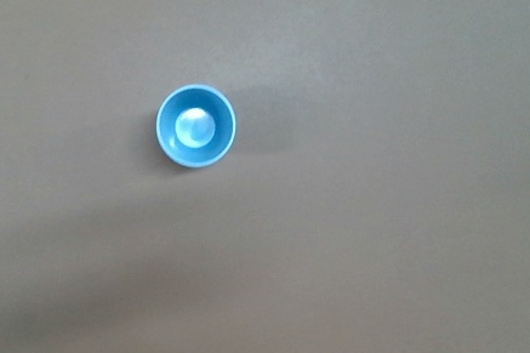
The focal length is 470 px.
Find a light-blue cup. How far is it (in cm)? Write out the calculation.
Position in the image: (197, 117)
Opposite edges: (196, 85), (196, 166)
Span in the image = 166 − 85 = 81 px
Real span ≈ 8.7 cm
Depth = focal length × real span ÷ span in the image = 470 × 8.7 ÷ 81 = 50.5 cm
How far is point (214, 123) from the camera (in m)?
0.551
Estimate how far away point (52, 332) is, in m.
0.608
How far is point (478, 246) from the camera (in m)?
0.596
